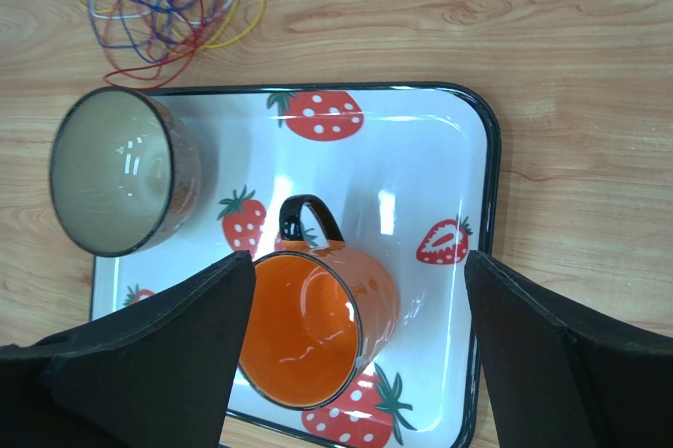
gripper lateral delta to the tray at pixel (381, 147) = 0.6 in right
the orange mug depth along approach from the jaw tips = 2.6 in
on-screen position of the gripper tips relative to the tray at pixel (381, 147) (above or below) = below
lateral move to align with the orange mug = 1.0 in left
